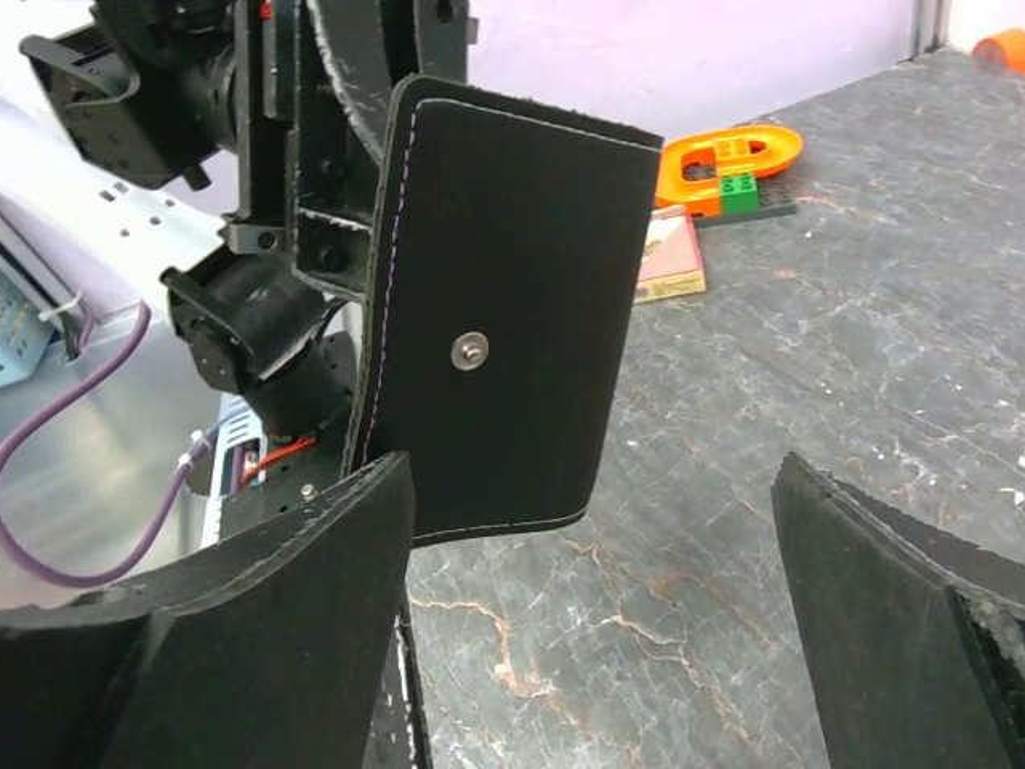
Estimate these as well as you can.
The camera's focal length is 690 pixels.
Compared to 10 centimetres, is the black cover near 516,191 wider?
1. Yes
2. No

2.

How long does the black cover near 516,191 measure from end to end?
1. 16.9 centimetres
2. 10.9 centimetres

2.

